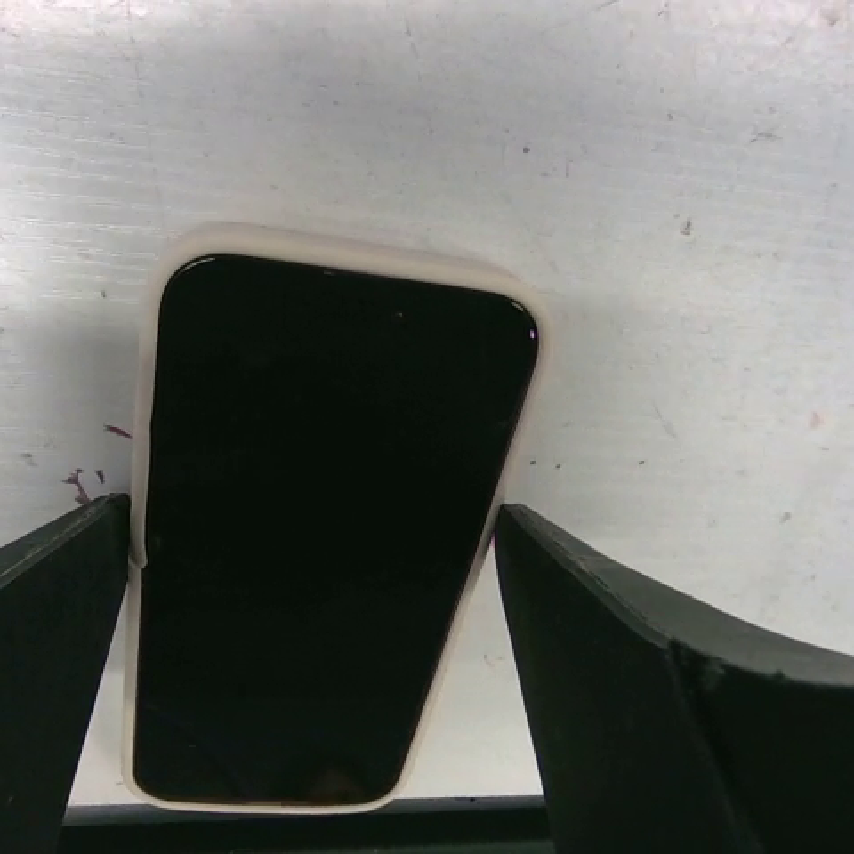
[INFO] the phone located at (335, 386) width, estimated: 7.4 centimetres
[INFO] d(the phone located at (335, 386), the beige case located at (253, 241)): 3.0 centimetres
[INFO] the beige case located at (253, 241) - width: 7.5 centimetres
